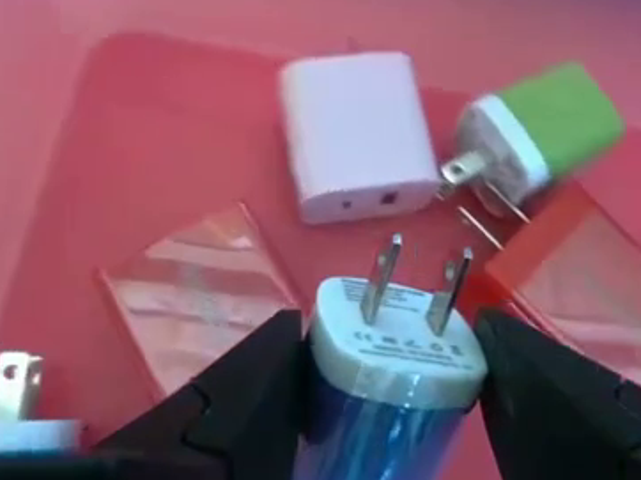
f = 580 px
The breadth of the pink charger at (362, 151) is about 1.6in.
